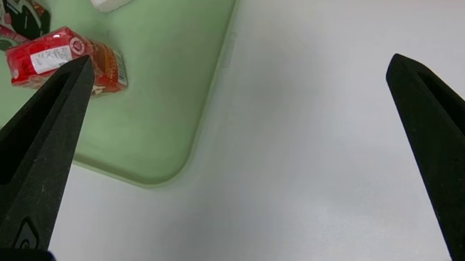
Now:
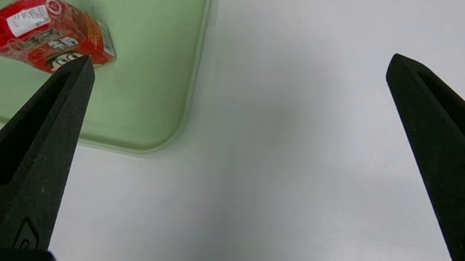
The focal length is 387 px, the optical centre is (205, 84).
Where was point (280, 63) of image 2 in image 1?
[289, 113]
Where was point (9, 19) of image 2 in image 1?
[32, 56]
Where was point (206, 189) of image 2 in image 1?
[206, 228]
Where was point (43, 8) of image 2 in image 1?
[67, 48]
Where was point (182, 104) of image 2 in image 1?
[190, 141]
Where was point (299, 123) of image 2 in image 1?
[301, 174]
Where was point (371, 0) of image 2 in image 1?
[383, 62]
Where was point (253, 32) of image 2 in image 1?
[266, 79]
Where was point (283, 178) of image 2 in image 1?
[280, 226]
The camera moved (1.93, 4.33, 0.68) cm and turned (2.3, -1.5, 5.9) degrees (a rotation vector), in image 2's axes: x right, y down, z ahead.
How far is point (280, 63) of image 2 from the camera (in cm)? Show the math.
Same point in image 1: (289, 113)
Lens distortion: small
Corrected for the turn = (289, 113) rotated by (-2.3, 1.5, -5.9) degrees = (303, 119)
Disparity in y = 119 − 63 = 56 px
Pixels from centre = 119 − 84 = 35 px
Depth = (focal length × move down − pixels from centre × move ahead) ÷ disparity = (387 × 4.33 − 35 × 0.68) ÷ 56 = (1675.71 − 23.8) ÷ 56 = 1651.91 ÷ 56 = 29.5 cm
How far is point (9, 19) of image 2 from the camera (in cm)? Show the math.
Same point in image 1: (32, 56)
Lens distortion: small
Corrected for the turn = (32, 56) rotated by (-2.3, 1.5, -5.9) degrees = (43, 89)
Disparity in y = 89 − 19 = 70 px
Pixels from centre = 89 − 84 = 5 px
Depth = (focal length × move down − pixels from centre × move ahead) ÷ disparity = (387 × 4.33 − 5 × 0.68) ÷ 70 = (1675.71 − 3.4) ÷ 70 = 1672.31 ÷ 70 = 23.9 cm
